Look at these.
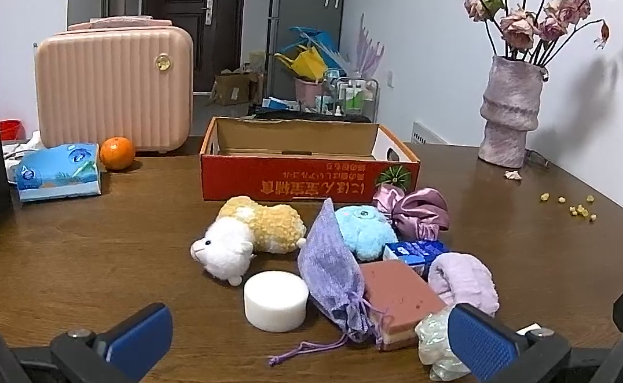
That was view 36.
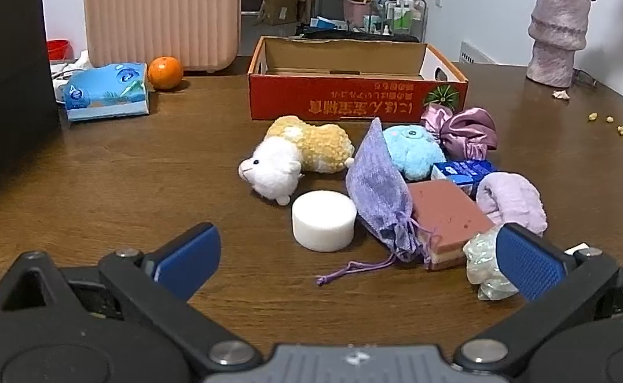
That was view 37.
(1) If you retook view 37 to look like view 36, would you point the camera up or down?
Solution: up
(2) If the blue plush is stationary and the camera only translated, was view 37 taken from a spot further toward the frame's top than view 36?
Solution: no
